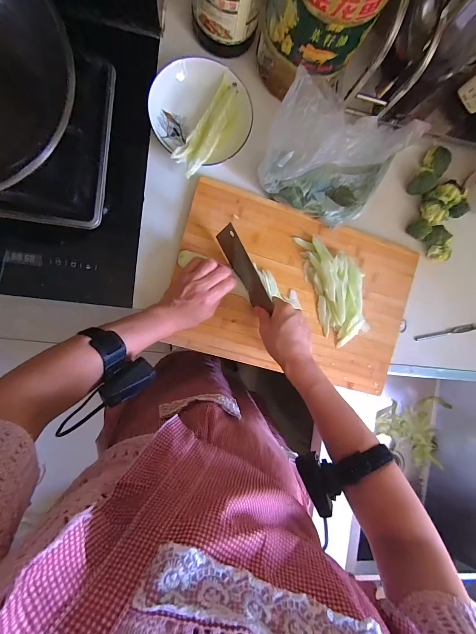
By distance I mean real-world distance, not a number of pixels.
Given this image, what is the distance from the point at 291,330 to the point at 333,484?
205mm

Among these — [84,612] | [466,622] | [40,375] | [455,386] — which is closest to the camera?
[84,612]

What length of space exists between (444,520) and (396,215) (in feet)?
2.771

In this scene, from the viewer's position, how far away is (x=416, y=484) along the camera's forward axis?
0.899m

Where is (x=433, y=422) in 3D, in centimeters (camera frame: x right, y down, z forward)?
(57.7, 31.2, 84.5)

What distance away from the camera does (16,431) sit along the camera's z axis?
0.239 meters

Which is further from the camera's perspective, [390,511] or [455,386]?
[455,386]

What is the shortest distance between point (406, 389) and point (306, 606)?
803 mm

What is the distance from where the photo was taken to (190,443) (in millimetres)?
284

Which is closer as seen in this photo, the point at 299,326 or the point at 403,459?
the point at 299,326

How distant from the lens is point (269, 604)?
166mm

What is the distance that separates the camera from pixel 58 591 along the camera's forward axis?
0.137 m

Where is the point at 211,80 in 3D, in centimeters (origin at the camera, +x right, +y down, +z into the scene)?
(-4.6, -41.0, 49.6)

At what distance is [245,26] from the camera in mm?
466

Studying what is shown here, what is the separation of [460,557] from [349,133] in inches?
40.92

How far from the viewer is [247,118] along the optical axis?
0.518 metres

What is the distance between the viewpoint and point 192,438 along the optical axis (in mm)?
292

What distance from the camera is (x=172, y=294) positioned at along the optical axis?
0.461 meters

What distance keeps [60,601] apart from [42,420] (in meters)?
0.209

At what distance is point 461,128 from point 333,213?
1.147 ft

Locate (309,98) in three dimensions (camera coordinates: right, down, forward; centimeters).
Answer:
(11.2, -33.9, 44.6)

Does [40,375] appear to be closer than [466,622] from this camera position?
No

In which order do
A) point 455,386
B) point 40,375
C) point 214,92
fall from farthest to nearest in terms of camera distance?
point 455,386 → point 214,92 → point 40,375
